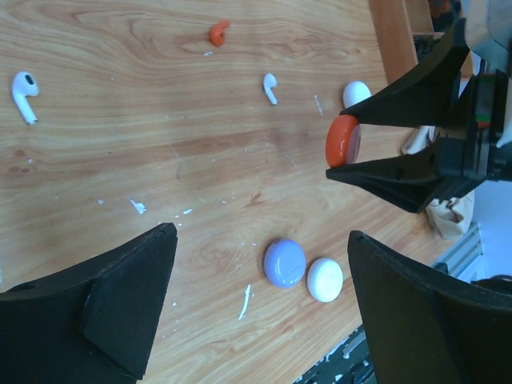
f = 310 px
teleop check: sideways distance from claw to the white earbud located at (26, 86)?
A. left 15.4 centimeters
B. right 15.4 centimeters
A
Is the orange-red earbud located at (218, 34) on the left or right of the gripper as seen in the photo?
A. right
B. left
B
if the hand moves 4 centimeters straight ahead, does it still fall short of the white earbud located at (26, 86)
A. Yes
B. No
A
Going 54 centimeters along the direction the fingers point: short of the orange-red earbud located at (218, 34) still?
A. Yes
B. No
B
